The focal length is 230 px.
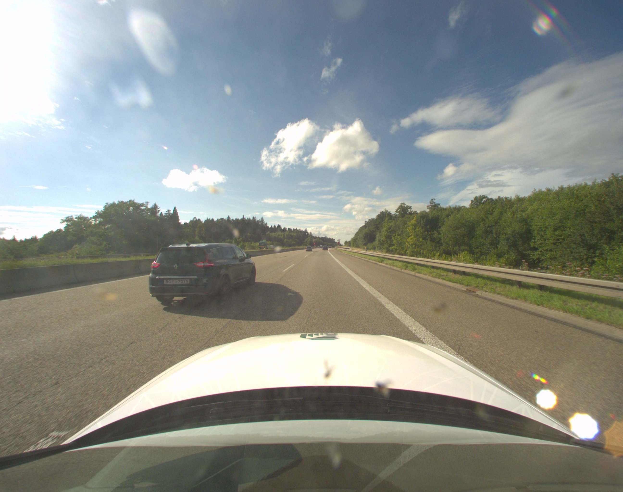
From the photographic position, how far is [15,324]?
15.2 ft

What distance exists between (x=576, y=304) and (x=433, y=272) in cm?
585

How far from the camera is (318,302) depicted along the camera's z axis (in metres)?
6.26

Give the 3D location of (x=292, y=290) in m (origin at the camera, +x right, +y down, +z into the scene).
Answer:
(-0.82, 1.55, 8.01)

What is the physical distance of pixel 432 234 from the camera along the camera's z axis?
199ft

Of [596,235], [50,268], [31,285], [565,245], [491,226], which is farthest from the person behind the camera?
[491,226]

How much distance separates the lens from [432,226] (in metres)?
61.4

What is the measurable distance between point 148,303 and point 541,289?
919 centimetres

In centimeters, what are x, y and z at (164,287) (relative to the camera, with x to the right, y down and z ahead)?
(-278, 78, 427)

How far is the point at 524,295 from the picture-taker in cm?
605

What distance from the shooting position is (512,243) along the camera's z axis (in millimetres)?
35623

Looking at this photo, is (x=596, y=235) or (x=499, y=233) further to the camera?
(x=499, y=233)

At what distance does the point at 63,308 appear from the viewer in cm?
593

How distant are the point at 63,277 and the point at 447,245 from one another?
50.5 m

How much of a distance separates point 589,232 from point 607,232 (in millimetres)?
1331

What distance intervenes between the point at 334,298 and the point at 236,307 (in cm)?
266

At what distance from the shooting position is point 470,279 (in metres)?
8.72

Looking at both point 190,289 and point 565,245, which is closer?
point 190,289

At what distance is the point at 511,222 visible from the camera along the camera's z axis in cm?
3870

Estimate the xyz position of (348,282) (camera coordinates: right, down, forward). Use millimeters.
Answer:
(1341, 1509, 9443)

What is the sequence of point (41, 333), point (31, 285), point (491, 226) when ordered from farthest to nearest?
point (491, 226), point (31, 285), point (41, 333)

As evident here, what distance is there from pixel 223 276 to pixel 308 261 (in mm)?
16038

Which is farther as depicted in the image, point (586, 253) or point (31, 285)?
point (586, 253)
